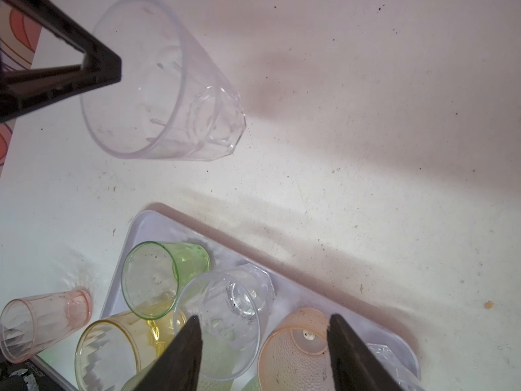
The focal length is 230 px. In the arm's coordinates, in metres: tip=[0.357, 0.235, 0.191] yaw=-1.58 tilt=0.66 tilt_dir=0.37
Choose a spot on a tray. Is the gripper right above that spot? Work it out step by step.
Tray: pixel (303, 289)
Going straight down, the gripper lands at: (306, 268)
Offset right in the picture ~ -0.004 m
Offset up in the picture ~ -0.022 m
Picture right, in the arm's axes = (cos(yaw), sin(yaw)) = (cos(-1.58), sin(-1.58)) = (-0.009, -1.000)
Picture up, in the arm's axes = (-sin(yaw), cos(yaw)) = (1.000, -0.009)
Move = offset right * picture right + offset up * picture up = -0.004 * (-0.009, -1.000) + (-0.022) * (1.000, -0.009) = (-0.022, 0.004) m
Target = tip + move = (0.357, 0.235) + (-0.022, 0.004) = (0.335, 0.239) m
Length of the move = sqrt((-0.022)**2 + 0.004**2) = 0.022 m
Lined up (within 0.02 m)? 0.022 >= 0.02, so no
